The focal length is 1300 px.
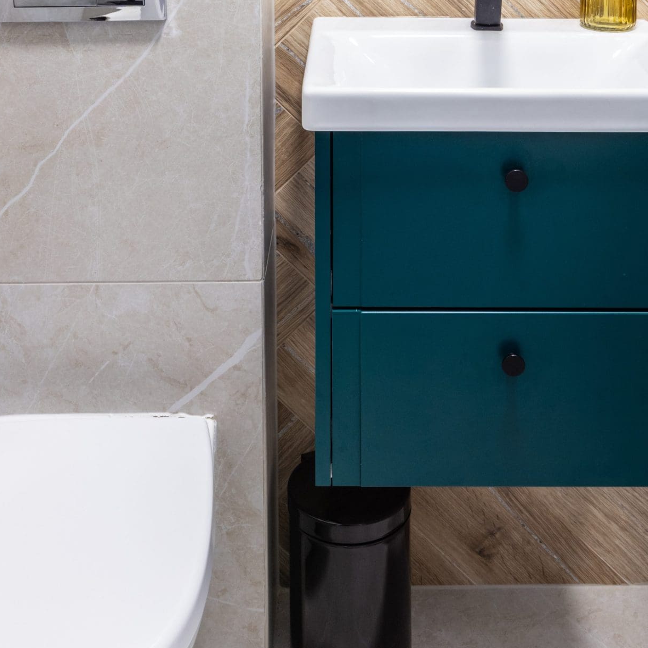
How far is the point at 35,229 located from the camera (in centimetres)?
175

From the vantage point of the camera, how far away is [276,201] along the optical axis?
6.58ft

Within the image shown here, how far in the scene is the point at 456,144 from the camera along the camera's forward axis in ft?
5.01

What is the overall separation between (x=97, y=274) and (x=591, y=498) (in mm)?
901

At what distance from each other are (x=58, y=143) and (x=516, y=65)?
64cm

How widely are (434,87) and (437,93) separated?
0.16 m

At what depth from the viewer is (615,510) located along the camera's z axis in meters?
2.14

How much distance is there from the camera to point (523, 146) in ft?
5.01

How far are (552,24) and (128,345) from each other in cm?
77

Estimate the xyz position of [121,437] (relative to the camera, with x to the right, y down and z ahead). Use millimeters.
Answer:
(-256, 143, 1669)

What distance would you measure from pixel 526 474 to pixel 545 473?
2cm

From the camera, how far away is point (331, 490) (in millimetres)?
1878

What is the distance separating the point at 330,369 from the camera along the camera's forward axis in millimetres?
1618

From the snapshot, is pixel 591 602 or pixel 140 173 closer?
pixel 140 173

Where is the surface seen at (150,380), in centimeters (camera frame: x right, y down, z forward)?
(-24, 8, 180)

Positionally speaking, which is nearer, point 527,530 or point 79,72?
point 79,72

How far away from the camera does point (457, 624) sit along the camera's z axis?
2.07 metres

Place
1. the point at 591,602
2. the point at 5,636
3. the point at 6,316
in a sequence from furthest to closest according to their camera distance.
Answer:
the point at 591,602 > the point at 6,316 > the point at 5,636

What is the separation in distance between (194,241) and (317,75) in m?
0.32

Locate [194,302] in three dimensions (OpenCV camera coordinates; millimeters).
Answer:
(-176, -30, 1773)

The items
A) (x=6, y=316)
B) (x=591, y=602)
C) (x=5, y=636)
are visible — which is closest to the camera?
(x=5, y=636)

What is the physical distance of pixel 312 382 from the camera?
2.11 metres

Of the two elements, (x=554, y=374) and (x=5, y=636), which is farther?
(x=554, y=374)
